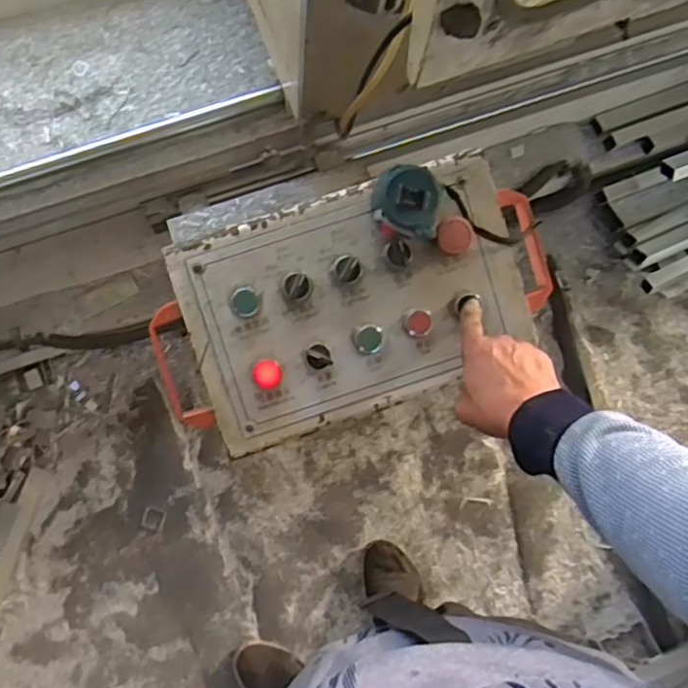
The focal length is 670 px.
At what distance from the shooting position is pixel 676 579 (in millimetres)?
444

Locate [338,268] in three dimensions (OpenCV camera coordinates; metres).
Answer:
(-0.009, -0.076, 0.672)

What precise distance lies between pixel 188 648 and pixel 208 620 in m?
0.063

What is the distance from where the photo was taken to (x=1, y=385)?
4.263 feet

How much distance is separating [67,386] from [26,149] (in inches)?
19.45

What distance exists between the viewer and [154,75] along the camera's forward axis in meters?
1.126

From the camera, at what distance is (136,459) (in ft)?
4.402

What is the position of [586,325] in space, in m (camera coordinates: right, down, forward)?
(0.507, -0.042, 1.502)

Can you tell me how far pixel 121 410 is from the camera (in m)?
1.355

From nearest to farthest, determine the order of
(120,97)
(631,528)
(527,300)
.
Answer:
(631,528)
(527,300)
(120,97)

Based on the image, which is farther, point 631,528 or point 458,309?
point 458,309

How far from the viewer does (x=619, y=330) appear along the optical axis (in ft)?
4.907

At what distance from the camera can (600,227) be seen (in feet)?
4.946

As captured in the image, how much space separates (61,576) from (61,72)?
956 mm

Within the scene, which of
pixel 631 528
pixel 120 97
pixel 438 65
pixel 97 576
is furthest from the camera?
pixel 97 576

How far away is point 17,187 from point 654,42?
1093 millimetres

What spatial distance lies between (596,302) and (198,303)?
1071 millimetres

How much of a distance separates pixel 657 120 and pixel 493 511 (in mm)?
862

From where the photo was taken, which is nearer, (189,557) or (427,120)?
(427,120)

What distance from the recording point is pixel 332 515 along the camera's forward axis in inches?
53.24

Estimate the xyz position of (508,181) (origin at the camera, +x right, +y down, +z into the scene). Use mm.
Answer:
(316, -322, 1363)

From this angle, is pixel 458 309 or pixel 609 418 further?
pixel 458 309

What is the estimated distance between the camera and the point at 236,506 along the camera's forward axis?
4.382ft
